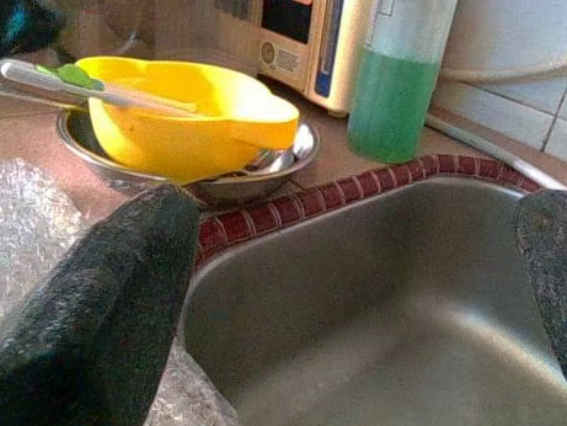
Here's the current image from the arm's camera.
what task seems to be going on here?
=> maybe washing up or tidying around the sink
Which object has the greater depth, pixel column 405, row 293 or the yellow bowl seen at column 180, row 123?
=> Pixel column 405, row 293.
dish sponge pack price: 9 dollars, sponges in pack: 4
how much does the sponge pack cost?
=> the sponge pack costs 9 dollars.
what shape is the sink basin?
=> it looks roughly rectangular with rounded corners.
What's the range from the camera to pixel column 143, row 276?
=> Approximately 7.4 centimetres.
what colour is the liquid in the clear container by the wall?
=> green
